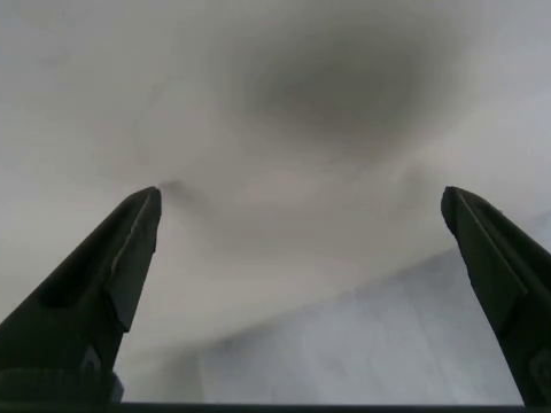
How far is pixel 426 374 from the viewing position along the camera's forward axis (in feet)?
1.897

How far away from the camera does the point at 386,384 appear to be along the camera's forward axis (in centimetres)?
61.5

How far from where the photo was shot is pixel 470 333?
0.545m

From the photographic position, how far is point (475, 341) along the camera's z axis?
540 millimetres

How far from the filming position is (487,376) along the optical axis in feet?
1.739

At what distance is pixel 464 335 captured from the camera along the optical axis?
1.802ft

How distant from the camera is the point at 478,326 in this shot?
54.0 centimetres
